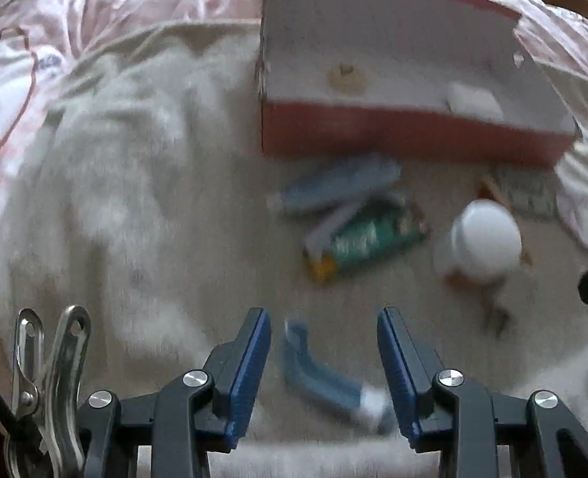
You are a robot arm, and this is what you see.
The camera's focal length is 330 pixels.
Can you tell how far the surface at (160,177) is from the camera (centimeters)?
19.8 cm

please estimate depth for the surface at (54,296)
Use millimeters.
154 mm

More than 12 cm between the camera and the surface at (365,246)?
Yes

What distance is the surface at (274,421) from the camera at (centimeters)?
14.5 cm

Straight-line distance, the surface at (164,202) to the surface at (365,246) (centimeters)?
12.4 cm

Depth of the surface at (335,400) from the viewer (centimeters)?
14.7 cm

